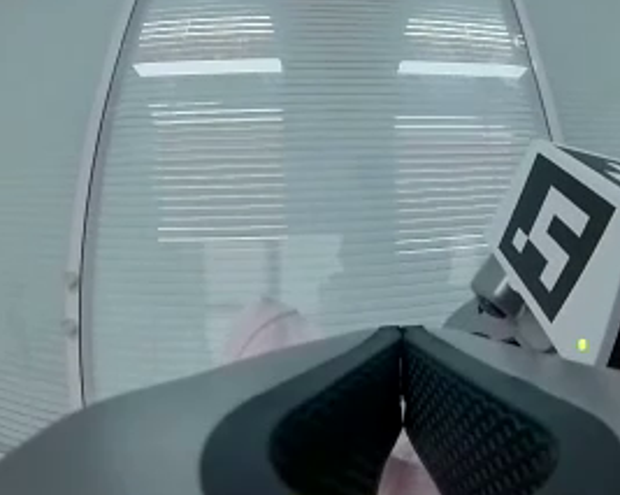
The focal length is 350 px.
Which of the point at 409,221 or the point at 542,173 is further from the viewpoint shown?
the point at 409,221

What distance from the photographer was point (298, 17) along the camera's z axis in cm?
75.7

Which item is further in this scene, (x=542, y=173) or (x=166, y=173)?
(x=166, y=173)

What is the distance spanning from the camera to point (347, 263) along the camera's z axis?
705mm

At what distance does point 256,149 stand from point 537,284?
68.8 cm

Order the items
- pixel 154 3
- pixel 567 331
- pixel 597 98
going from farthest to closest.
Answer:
pixel 154 3
pixel 597 98
pixel 567 331

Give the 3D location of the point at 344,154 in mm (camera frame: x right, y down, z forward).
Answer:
(69, -193, 720)

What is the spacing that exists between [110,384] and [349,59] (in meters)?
0.884

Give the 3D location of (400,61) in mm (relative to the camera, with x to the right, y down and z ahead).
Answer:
(201, -434, 723)

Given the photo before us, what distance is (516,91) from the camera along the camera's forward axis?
69.0cm

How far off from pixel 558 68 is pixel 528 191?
2.915 feet

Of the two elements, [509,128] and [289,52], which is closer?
[509,128]

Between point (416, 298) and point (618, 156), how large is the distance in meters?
0.644

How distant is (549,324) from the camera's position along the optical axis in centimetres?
11.3

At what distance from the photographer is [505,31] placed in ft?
2.308

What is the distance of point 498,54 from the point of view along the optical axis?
2.302ft

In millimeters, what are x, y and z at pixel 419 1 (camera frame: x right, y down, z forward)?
(262, -639, 733)

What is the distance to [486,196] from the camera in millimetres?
684

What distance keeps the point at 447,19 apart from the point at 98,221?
38.00 inches

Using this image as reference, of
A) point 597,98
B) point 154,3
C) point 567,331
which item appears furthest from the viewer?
point 154,3

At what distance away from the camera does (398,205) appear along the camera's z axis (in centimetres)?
70.2

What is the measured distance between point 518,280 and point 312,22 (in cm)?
84.2

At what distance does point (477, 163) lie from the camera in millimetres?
690
